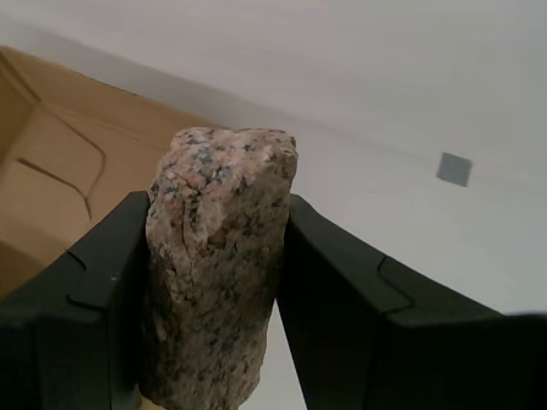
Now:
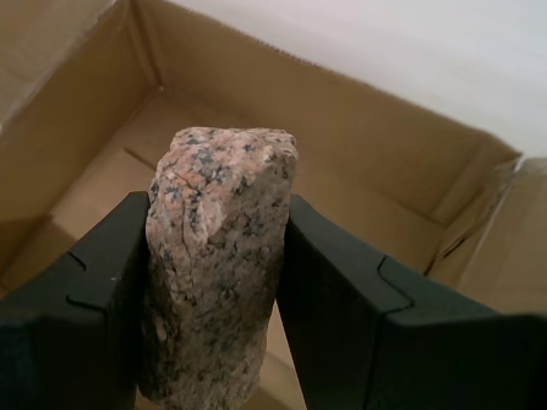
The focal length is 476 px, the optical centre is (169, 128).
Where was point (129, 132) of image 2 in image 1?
[20, 145]
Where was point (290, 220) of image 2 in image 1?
on the gripper
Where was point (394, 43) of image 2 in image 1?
[214, 42]
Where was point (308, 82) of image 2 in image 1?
[132, 102]
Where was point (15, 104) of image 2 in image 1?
out of view
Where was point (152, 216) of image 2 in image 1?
on the gripper
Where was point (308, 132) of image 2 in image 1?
[148, 130]
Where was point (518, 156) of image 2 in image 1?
hidden
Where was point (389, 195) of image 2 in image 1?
hidden
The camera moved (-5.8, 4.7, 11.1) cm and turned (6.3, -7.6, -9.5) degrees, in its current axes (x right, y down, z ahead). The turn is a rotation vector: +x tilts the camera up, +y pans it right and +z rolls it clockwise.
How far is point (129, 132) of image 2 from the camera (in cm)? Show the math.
Match in image 1: (20, 145)
Lens distortion: small
Corrected for the turn = (20, 145) rotated by (-6.3, 7.6, 9.5) degrees = (81, 177)
Shift in x = 81 - 129 = -48 px
Pixels from centre = 81 - 169 = -88 px
Depth = (focal length * move right - pixels from centre * move ahead) / shift = (476 * (-5.8) - (-88) * 11.1) / (-48) = (-2760.8 - (-976.8)) / (-48) = -1784 / (-48) = 37.2 cm
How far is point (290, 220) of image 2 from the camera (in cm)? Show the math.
Match in image 1: it moves with the camera, so can't triangulate
Estimated depth ~ 8.9 cm
